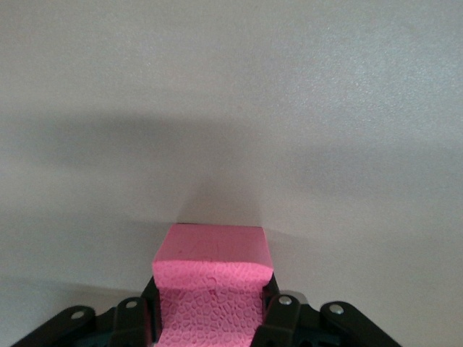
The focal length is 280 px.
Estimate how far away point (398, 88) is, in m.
0.16
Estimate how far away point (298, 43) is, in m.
0.16
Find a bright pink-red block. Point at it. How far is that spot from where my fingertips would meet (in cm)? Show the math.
Where the fingertips would meet: at (214, 276), depth ≈ 16.4 cm
Bright pink-red block: at (213, 270), depth ≈ 12.9 cm
Forward = object depth - fingertip depth = 12.9 - 16.4 = -3.5 cm
Right of the fingertips ≈ 0.1 cm
Down from the fingertips ≈ -1.5 cm
Distance = √(forward² + right² + down²) = √((-3.5)² + 0.1² + (-1.5)²) = 3.8 cm
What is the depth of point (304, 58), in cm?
15.8
